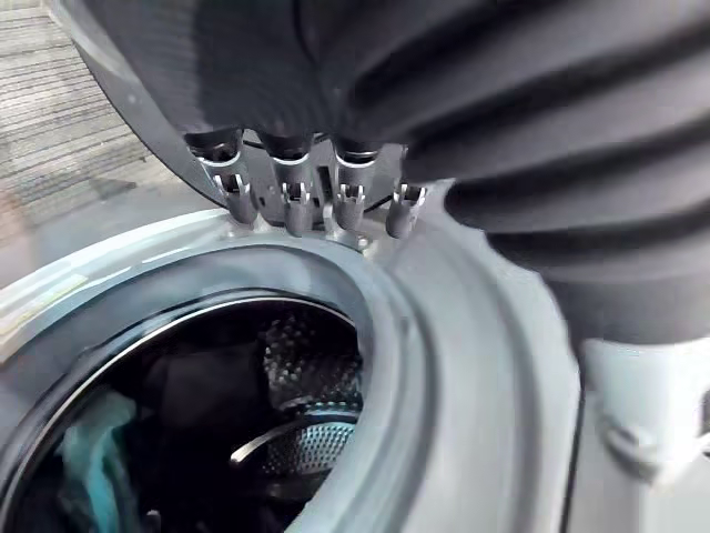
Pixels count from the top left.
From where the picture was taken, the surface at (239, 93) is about 6.0 centimeters away.
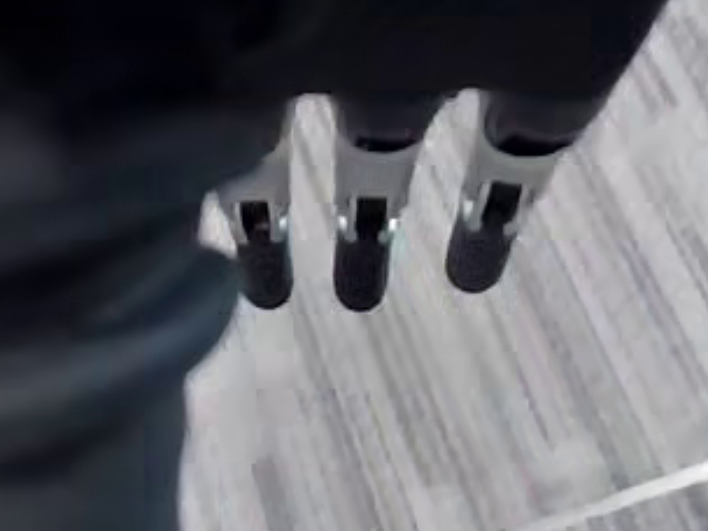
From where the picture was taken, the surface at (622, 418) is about 50.0 centimeters away.
